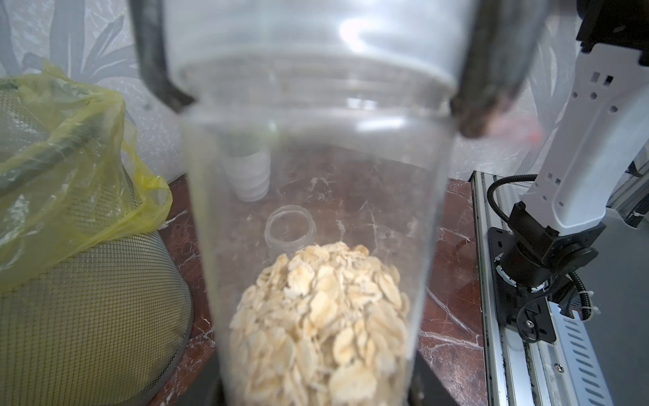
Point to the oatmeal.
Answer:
[319,316]

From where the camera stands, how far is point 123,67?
46.4 cm

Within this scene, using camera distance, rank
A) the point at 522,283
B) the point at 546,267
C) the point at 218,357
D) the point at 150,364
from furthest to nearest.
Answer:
the point at 522,283, the point at 546,267, the point at 150,364, the point at 218,357

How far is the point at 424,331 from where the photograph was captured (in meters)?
0.339

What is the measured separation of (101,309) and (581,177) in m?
0.476

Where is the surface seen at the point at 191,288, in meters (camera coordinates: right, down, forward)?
(-0.219, 0.134, 0.377)

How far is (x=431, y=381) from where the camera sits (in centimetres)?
6.7

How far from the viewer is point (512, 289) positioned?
1.234 feet

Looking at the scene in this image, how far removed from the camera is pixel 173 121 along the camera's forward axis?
58.3cm

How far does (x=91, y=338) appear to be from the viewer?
18.8 centimetres

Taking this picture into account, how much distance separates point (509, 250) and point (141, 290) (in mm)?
520

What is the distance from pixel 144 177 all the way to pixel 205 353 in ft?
0.751

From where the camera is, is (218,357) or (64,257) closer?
(218,357)

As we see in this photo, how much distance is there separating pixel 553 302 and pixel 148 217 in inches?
22.99

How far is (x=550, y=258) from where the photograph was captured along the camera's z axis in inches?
12.47

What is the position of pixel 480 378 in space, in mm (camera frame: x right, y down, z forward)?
(208, 218, 299)

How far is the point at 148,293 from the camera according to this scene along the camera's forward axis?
9.43 inches

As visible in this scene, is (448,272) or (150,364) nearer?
(150,364)
